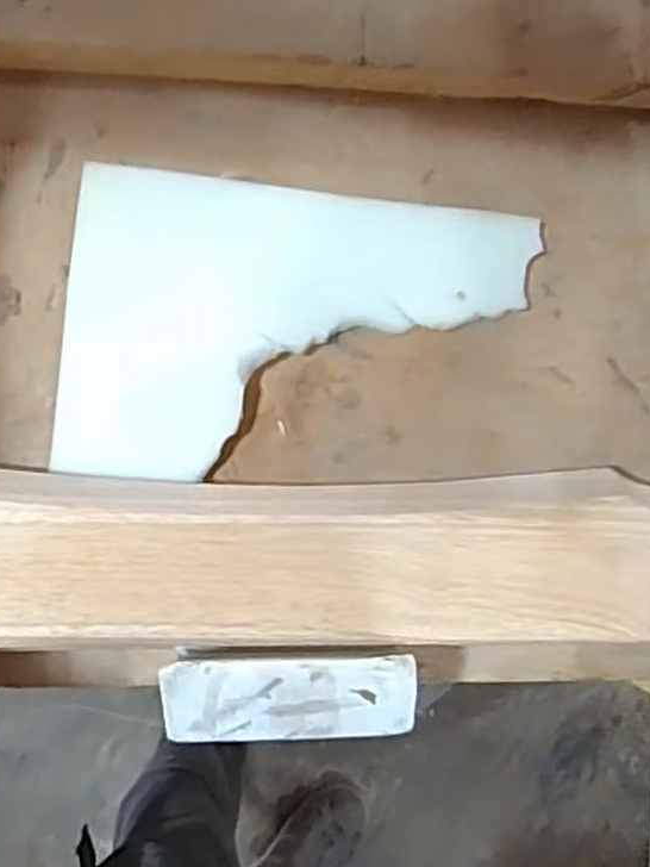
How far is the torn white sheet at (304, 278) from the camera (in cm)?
47.3
